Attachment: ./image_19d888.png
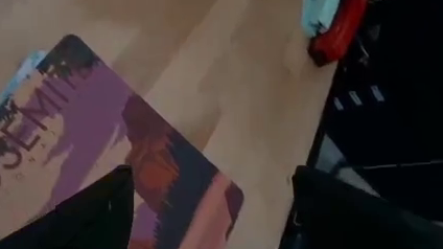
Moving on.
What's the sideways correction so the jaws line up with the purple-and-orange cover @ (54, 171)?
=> left 9.5 cm
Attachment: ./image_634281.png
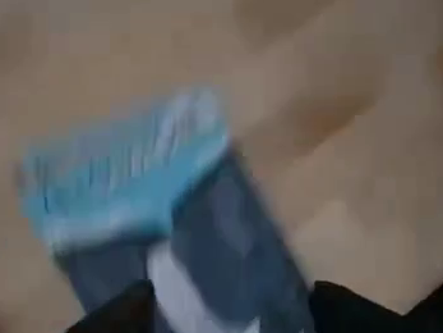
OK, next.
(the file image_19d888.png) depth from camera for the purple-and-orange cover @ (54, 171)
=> 22.5 cm
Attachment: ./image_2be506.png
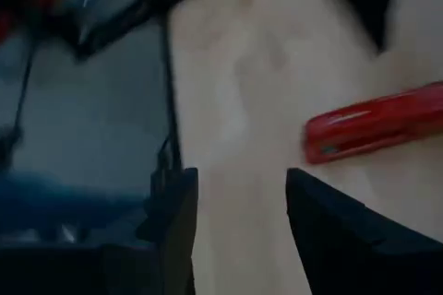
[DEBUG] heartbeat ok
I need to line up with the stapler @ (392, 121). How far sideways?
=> right 17.9 cm
